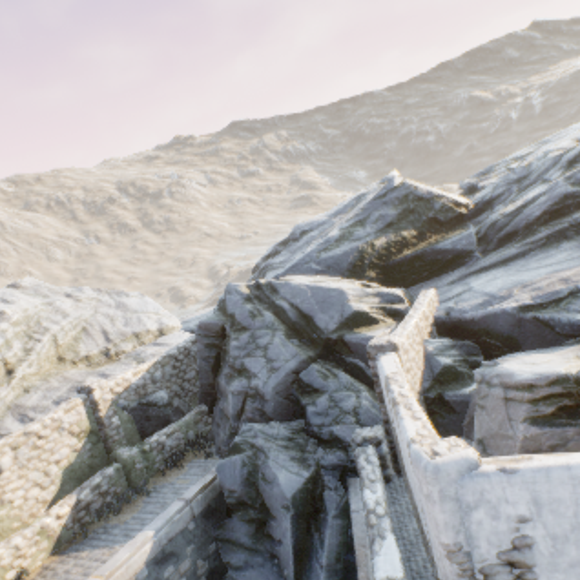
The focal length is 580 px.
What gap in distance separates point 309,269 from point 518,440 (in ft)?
35.8

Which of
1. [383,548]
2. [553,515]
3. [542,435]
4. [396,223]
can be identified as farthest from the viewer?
[396,223]

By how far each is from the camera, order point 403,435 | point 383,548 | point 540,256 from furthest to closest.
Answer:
1. point 540,256
2. point 383,548
3. point 403,435

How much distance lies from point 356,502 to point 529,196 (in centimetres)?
1312

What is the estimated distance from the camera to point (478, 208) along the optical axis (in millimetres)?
23835

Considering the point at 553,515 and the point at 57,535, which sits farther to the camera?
the point at 57,535

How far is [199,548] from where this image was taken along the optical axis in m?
14.8

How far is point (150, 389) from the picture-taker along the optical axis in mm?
18788

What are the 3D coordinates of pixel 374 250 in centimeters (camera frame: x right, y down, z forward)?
(304, -137, 2185)

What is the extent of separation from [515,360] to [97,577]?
1041 cm

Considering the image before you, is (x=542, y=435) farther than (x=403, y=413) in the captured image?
Yes

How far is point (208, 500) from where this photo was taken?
15296mm

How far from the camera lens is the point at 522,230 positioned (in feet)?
66.3

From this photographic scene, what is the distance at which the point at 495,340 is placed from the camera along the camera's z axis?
52.8 feet

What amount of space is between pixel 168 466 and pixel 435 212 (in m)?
13.9

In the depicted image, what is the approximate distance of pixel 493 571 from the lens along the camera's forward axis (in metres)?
7.34

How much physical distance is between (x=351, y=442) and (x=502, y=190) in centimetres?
1415

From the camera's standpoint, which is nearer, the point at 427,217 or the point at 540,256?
the point at 540,256

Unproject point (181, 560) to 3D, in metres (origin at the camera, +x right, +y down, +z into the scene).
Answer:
(-2.75, 6.84, 14.13)

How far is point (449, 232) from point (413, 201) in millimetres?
1824

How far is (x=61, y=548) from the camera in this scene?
1395cm

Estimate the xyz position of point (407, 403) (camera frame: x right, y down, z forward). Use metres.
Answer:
(2.00, 1.99, 10.13)

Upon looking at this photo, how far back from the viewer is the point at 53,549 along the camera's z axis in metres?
13.8
